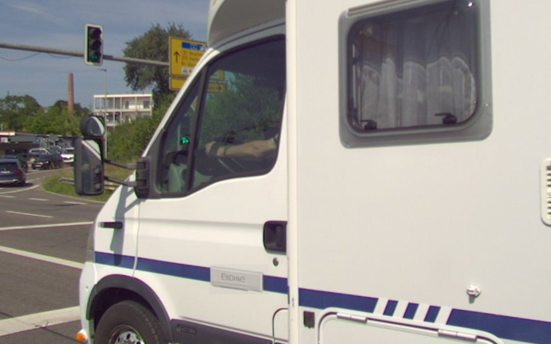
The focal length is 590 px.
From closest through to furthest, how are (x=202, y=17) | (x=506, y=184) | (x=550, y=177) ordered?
1. (x=550, y=177)
2. (x=506, y=184)
3. (x=202, y=17)

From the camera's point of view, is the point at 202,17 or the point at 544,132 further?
the point at 202,17

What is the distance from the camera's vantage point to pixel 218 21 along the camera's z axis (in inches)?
114

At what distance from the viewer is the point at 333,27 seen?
6.63ft

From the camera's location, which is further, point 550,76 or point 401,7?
point 401,7

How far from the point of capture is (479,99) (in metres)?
1.90

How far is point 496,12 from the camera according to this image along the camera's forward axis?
1729 mm

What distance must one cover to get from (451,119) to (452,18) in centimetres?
40

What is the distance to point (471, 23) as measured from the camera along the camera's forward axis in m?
1.97

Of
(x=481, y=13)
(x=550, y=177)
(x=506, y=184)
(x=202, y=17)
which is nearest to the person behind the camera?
(x=550, y=177)

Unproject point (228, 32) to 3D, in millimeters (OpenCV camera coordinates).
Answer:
(-224, -676, 2923)

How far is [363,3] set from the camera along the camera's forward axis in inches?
77.9

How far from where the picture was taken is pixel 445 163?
1802 millimetres

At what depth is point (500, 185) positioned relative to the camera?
1680 millimetres

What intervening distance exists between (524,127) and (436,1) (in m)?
0.54

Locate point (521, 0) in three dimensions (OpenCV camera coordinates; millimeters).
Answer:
(727, -490, 1682)

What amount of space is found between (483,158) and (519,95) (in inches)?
8.2

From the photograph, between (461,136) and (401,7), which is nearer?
(461,136)

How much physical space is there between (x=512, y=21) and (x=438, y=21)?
0.35 meters

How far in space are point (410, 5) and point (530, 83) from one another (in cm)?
50

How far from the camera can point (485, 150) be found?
1723 mm

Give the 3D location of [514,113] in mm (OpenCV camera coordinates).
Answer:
(699, -166, 1679)

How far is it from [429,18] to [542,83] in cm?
52
